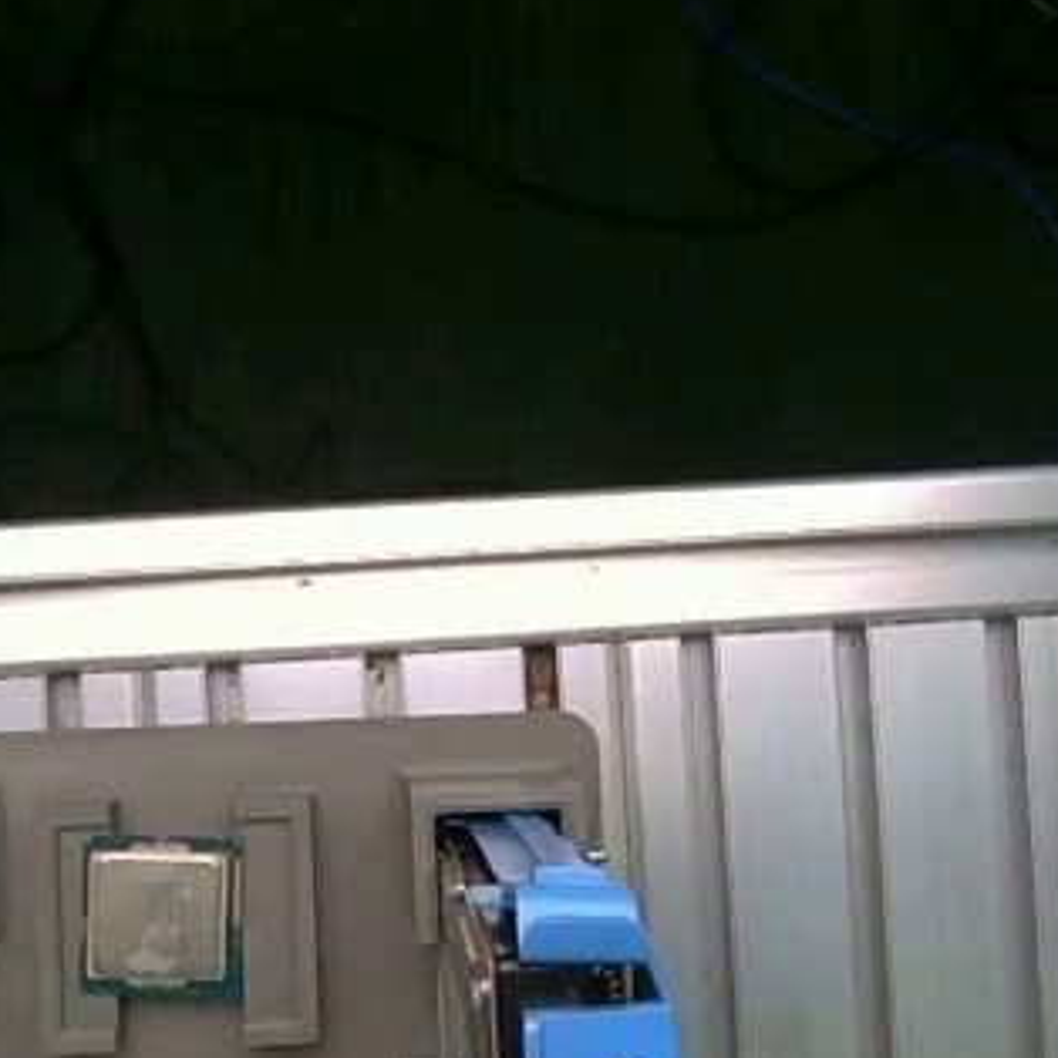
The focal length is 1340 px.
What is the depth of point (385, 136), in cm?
117.7
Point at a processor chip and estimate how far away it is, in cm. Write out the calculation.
Pixel: (163, 911)
Endpoints: (85, 916), (237, 916)
Span in the image = 237 - 85 = 152 px
Actual span ~ 3.5 cm
Depth = focal length * actual span / span in the image = 1340 * 3.5 / 152 = 30.9 cm
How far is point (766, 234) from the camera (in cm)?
119.1
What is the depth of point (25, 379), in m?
1.166
